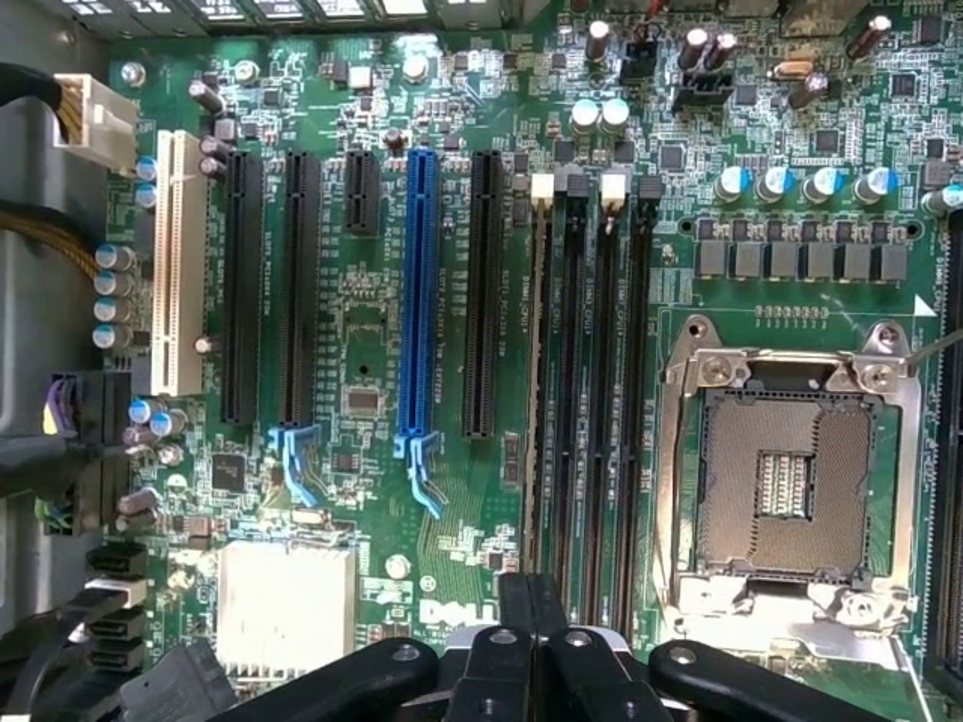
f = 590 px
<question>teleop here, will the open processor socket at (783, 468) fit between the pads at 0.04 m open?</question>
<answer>No</answer>
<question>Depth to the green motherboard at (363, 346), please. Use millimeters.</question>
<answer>I'd say 199 mm.</answer>
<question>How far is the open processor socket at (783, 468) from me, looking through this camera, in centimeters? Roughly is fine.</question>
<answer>That's 18 cm.</answer>
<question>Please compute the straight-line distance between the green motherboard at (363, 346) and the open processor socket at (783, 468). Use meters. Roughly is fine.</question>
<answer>I'd say 0.14 m.</answer>
